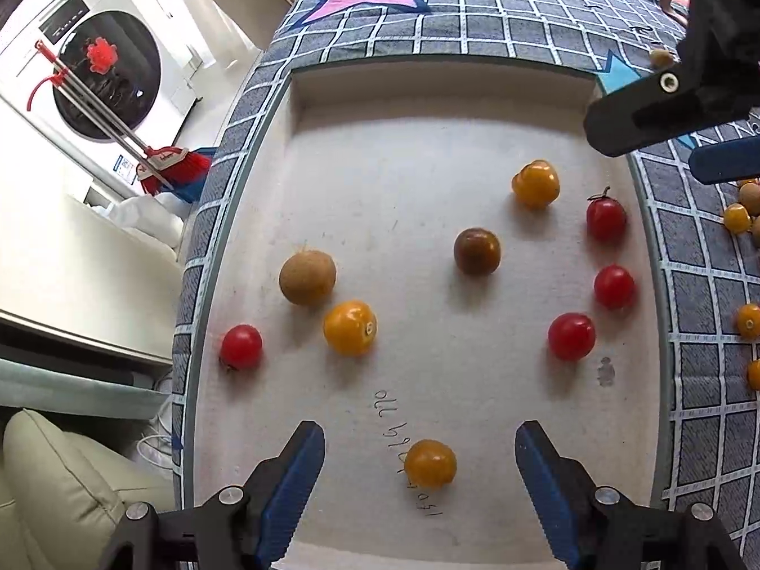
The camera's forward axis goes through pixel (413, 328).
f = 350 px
Identify the blue star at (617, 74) and give its position relative to the camera as x, y, z in cm, using the axes x right, y down, z forward.
(17.4, -22.9, 20.2)
